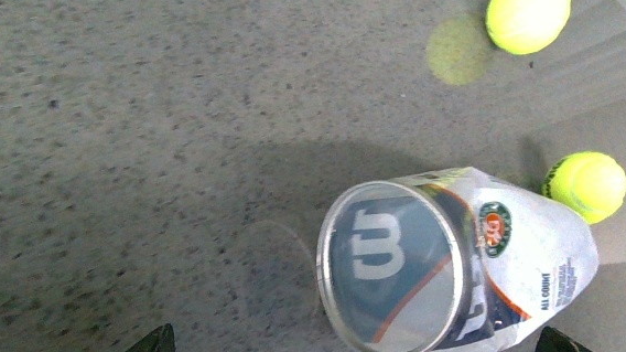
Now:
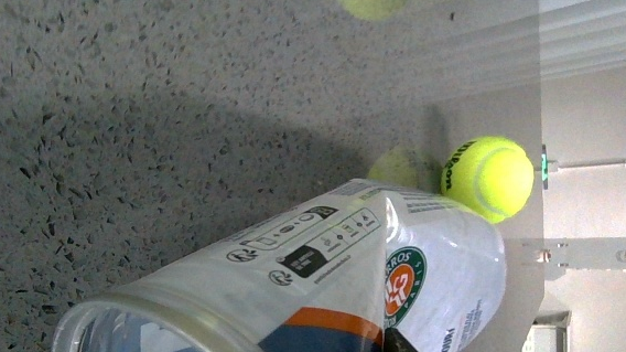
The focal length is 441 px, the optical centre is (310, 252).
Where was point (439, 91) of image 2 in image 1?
[529, 125]
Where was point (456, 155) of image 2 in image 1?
[552, 171]
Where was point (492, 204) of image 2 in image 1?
[589, 206]
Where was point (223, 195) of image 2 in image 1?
hidden
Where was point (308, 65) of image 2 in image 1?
[427, 131]
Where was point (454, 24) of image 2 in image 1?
[535, 70]
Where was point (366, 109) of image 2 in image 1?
[470, 151]
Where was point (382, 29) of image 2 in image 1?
[474, 93]
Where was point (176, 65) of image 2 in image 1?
[362, 148]
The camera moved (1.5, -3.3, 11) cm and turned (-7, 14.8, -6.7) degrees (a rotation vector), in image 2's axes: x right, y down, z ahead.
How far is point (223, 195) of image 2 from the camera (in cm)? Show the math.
In image 1: hidden, so can't triangulate
Depth by eye ≈ 15.0 cm
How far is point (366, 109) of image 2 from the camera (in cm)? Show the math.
In image 1: (470, 151)
Lens distortion: small
With the camera's turn undone = (470, 151) rotated by (7, -14.8, 6.7) degrees = (366, 113)
Disparity in y = 113 − 109 = 4 px, too small to triangulate
Depth by eye ≈ 24.4 cm
